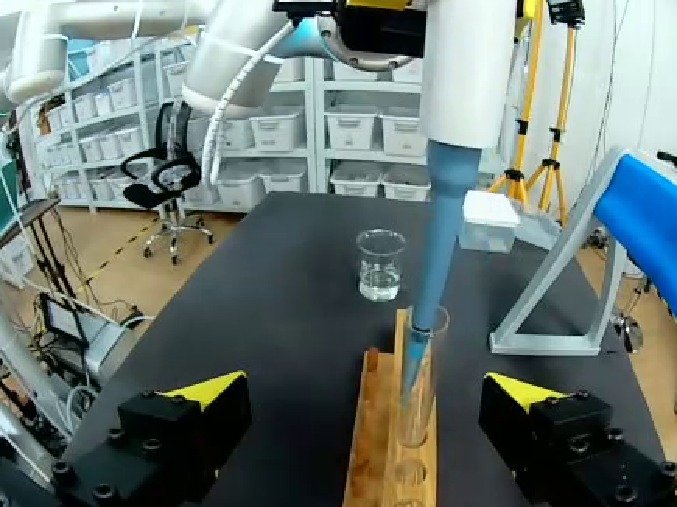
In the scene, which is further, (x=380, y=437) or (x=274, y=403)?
(x=274, y=403)

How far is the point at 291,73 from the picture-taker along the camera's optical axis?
1.708m

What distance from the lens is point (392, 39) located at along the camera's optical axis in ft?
0.501

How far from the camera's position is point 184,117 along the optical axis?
170.1cm

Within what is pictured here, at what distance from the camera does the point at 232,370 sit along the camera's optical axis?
359 mm

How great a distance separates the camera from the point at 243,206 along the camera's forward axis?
2215 millimetres

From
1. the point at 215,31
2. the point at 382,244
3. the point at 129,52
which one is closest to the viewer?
the point at 215,31

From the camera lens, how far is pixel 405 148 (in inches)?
69.02

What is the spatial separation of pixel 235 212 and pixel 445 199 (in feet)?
8.310

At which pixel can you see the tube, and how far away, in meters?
[420, 374], 0.152 meters

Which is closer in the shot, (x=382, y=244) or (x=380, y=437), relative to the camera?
(x=380, y=437)

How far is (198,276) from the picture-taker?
20.39 inches

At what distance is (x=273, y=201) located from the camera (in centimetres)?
75.6

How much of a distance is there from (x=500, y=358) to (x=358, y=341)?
7.01 inches

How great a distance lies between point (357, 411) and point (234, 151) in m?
2.047

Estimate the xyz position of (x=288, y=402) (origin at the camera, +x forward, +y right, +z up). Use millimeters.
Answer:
(324, -56, -158)

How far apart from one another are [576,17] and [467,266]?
177.7cm

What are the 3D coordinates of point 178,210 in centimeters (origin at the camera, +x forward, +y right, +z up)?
(224.4, -120.6, 32.4)
